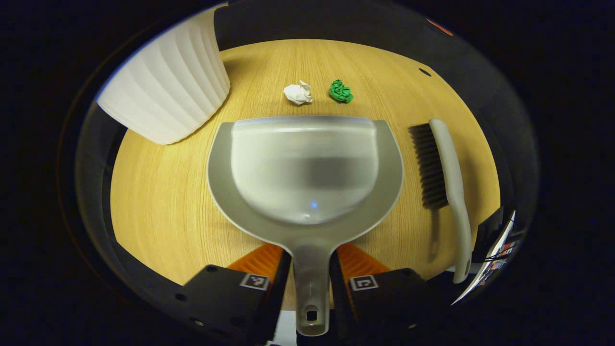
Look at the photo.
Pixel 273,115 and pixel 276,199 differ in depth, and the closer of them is pixel 276,199.
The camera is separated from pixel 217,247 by 0.15 m.
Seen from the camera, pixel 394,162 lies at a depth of 0.15 m.
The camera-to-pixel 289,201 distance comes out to 0.17 m.
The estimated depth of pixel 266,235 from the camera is 0.13 m.
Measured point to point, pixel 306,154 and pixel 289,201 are 0.06 m apart.
